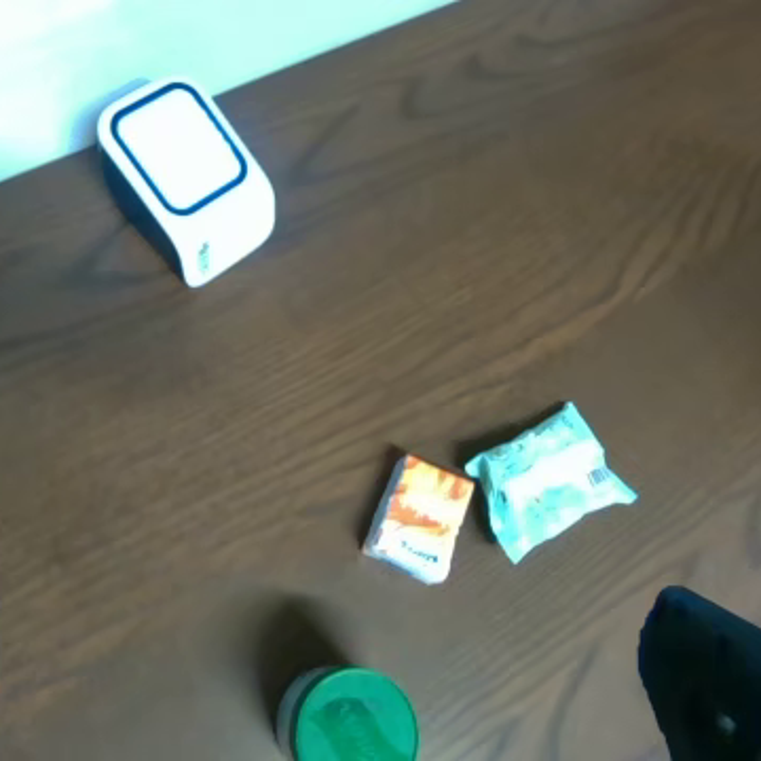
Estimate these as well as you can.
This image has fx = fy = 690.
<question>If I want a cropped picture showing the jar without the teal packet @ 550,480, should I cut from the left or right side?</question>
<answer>Right.</answer>
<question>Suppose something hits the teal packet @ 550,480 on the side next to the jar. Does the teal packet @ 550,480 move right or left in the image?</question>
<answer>Right.</answer>
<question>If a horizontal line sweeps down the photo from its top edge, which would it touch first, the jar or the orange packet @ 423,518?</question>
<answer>The orange packet.</answer>
